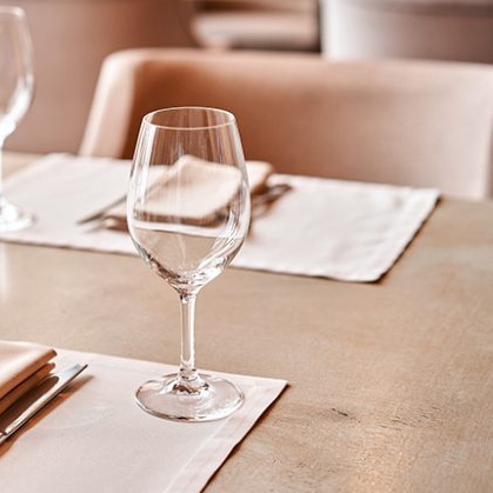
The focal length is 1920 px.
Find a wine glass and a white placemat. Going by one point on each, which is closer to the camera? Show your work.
Wine glass: pixel (188, 237), depth: about 120.4 cm
White placemat: pixel (270, 242), depth: about 156.9 cm
Depths: 120.4 < 156.9
Closer: wine glass
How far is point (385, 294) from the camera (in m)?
1.44
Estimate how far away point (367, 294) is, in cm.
144.5
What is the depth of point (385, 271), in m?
1.49
